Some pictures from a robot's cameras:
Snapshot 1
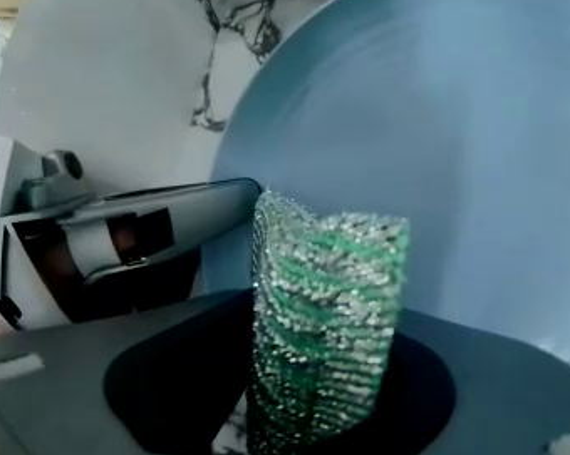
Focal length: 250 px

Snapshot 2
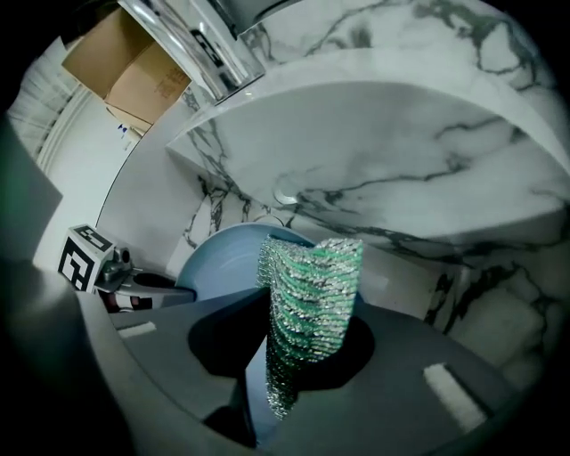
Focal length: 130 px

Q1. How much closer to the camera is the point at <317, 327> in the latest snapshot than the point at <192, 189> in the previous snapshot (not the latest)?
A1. 6.4 cm

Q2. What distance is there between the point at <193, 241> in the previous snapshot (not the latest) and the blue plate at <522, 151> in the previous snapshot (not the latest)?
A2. 15.8 cm

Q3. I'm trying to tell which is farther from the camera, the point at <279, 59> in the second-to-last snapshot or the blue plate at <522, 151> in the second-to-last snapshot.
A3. the point at <279, 59> in the second-to-last snapshot

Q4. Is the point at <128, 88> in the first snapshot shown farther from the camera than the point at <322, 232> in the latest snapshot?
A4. yes

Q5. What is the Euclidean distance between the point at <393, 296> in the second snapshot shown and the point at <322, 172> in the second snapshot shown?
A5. 12.5 cm

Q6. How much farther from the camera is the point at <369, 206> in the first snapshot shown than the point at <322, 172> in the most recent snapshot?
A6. 6.2 cm

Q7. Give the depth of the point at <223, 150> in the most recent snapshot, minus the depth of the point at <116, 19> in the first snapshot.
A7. -4.1 cm

